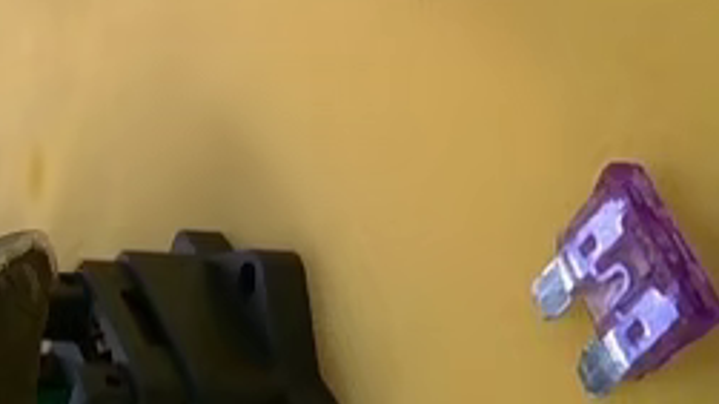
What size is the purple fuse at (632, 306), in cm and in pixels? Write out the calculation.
Physical size ≈ 1.7 cm
Endpoints: (577, 213), (666, 363)
Size in pixels = √((666 - 577)² + (363 - 213)²) = 174 px
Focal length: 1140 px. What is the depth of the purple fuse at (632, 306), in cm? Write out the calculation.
Distance = focal length · physical size / size in pixels = 1140 · 1.7 / 174 = 11.1 cm
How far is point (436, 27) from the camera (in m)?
0.136
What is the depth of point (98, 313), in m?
0.151
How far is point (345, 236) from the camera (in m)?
0.147
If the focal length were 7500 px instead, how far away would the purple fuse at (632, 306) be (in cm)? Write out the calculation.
Distance = focal length · physical size / size in pixels = 7500 · 1.7 / 174 = 73.3 cm
